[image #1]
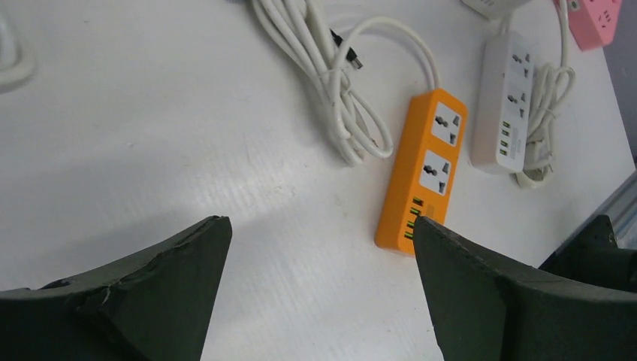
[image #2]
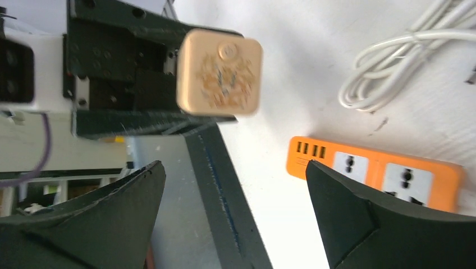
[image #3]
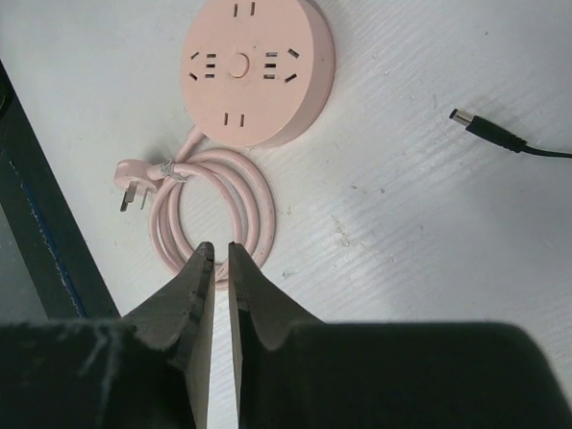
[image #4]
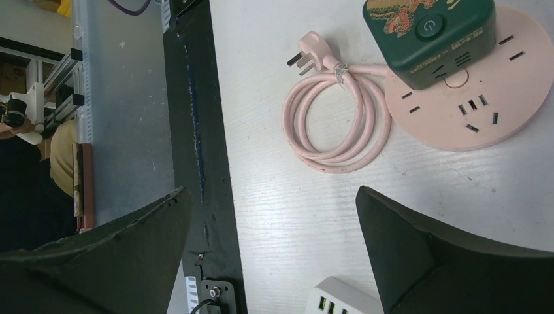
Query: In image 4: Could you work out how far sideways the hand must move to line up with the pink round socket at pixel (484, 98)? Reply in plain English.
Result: Probably 13.9 cm to the right.
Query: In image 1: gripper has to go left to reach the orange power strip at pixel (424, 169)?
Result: no
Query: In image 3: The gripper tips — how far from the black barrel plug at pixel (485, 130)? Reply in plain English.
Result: My estimate: 14.3 cm.
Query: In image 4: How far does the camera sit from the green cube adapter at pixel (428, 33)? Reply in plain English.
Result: Approximately 15.3 cm.
